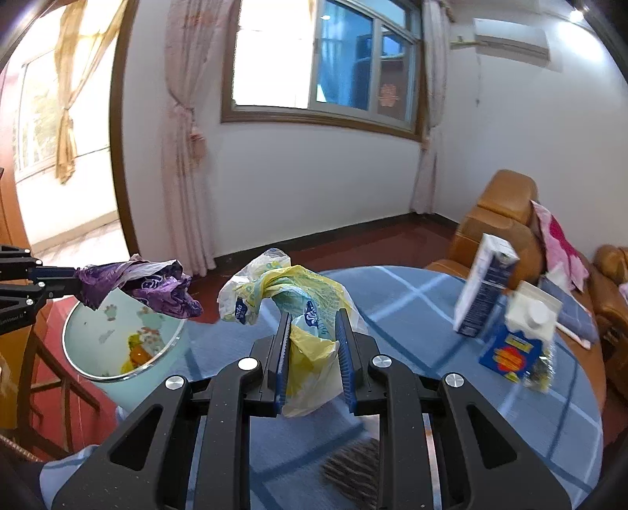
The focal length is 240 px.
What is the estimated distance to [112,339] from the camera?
32.1 centimetres

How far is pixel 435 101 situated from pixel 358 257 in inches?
67.51

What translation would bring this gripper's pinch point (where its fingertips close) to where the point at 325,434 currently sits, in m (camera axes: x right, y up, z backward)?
(0.012, -0.117, -0.040)

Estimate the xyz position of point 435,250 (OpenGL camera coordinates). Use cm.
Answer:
(108.8, 5.8, -191.6)

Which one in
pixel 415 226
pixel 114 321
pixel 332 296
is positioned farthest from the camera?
pixel 415 226

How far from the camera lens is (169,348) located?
0.771 feet

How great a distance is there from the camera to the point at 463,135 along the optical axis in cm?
181.9

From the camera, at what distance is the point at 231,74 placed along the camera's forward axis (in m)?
0.891

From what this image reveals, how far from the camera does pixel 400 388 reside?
0.061 meters

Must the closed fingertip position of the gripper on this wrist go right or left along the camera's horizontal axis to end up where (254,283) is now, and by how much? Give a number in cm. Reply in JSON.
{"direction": "left", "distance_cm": 3.7}

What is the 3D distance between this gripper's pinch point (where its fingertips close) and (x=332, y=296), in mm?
22

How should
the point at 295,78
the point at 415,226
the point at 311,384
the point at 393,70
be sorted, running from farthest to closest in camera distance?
the point at 415,226 → the point at 393,70 → the point at 295,78 → the point at 311,384

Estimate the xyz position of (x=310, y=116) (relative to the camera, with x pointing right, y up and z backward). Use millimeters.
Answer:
(-2, 841, -1270)

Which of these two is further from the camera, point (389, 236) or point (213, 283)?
point (389, 236)

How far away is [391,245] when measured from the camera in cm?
193.9

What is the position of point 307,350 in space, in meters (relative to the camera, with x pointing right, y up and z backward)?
(-0.001, -0.040, -0.097)

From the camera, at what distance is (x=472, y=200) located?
6.479ft

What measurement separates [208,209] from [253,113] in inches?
21.77

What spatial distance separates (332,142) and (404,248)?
1.025m

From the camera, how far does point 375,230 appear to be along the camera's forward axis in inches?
84.59

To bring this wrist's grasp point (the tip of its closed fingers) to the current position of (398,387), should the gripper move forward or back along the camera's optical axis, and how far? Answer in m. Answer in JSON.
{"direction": "back", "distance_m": 0.068}

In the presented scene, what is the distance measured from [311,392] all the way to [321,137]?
1531mm

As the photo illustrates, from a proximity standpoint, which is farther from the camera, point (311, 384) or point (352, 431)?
point (352, 431)

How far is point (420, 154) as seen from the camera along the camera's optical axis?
2066mm

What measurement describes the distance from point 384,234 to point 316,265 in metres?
0.866

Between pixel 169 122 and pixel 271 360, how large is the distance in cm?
111.3

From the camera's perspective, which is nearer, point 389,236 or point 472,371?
point 472,371
